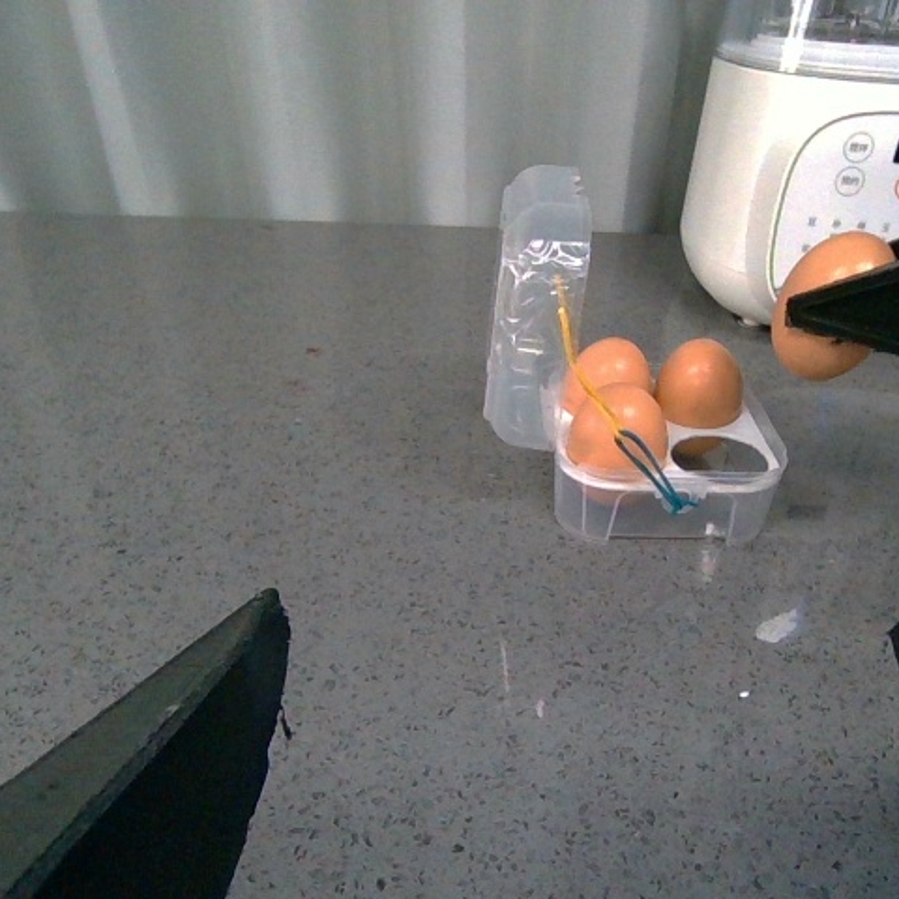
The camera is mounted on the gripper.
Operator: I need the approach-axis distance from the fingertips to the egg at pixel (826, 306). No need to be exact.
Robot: Still 0.17 meters.
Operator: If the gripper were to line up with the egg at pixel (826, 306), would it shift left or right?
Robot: From what I can see, right.
